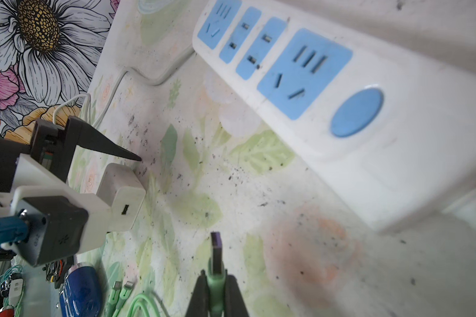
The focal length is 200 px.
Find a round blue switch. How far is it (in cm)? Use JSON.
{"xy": [358, 111], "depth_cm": 8.2}
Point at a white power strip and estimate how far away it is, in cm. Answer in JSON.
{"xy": [401, 143], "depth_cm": 7.2}
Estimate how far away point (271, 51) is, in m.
0.118
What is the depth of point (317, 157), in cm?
9.0
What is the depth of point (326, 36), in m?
0.097
